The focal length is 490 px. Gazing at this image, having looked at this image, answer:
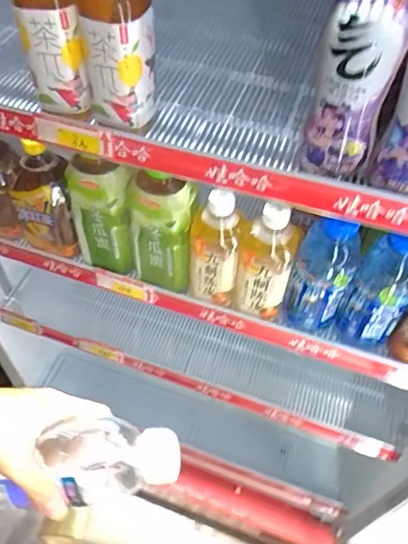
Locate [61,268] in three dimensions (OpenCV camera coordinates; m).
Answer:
(-0.220, -0.006, 0.740)

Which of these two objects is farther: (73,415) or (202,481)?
(202,481)

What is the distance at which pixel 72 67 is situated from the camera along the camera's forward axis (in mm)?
483

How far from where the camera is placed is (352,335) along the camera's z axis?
64.3cm

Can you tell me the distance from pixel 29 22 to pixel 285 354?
700 mm

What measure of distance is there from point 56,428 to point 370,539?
869 millimetres

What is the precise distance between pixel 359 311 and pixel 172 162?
298mm

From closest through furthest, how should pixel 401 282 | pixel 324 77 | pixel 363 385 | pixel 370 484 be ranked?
1. pixel 324 77
2. pixel 401 282
3. pixel 363 385
4. pixel 370 484

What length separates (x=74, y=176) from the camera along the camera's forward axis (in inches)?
23.55

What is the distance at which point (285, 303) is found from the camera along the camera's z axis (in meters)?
0.671

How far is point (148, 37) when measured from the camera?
0.461m

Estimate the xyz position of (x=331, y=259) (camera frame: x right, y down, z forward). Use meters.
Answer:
(0.144, -0.015, 0.558)

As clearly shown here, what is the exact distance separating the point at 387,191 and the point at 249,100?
0.864 feet

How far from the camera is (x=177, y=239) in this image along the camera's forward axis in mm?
608

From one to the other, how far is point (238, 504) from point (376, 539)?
33.3 centimetres

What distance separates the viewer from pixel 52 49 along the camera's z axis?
0.465 meters

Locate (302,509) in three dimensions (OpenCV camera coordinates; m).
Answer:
(0.231, 0.558, 1.184)

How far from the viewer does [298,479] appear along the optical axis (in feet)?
3.861

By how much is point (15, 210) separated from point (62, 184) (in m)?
0.097

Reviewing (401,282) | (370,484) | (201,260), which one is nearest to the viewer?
(401,282)

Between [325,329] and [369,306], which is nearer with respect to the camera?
[369,306]

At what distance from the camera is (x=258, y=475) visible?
1.172 meters

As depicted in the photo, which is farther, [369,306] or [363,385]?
[363,385]
